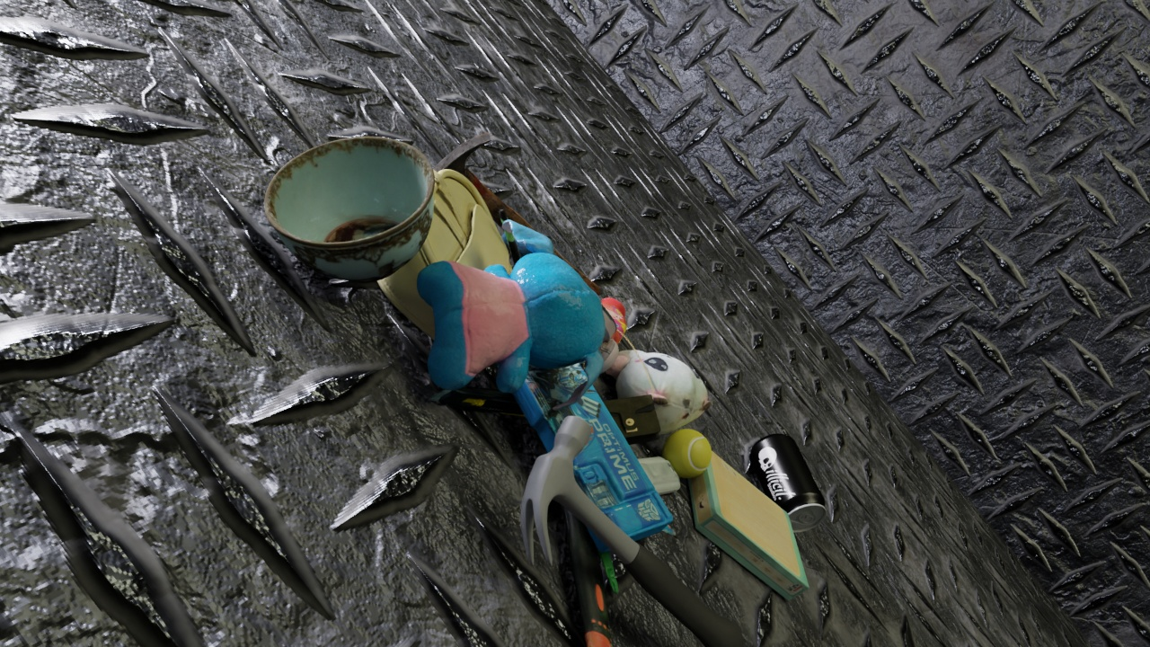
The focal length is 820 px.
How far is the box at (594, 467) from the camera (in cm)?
88.6
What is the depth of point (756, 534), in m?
1.112
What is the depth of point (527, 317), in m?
0.776
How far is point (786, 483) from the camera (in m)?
1.275
